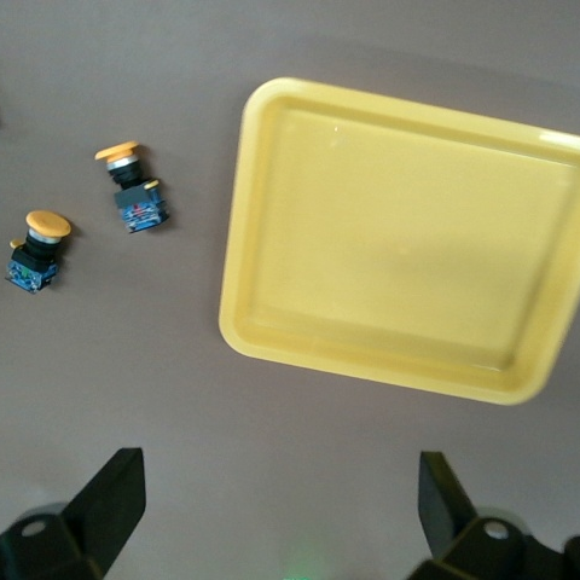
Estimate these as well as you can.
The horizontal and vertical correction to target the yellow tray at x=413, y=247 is 0.107 metres to the right and 0.069 metres up.
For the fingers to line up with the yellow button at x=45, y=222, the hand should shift 0.248 metres to the left.
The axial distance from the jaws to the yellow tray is 0.303 metres.
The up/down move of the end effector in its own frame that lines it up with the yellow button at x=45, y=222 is 0.093 metres up.
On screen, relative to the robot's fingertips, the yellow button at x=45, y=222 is higher.
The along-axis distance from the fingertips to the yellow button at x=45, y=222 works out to 0.295 metres.
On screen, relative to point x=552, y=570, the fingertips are higher.
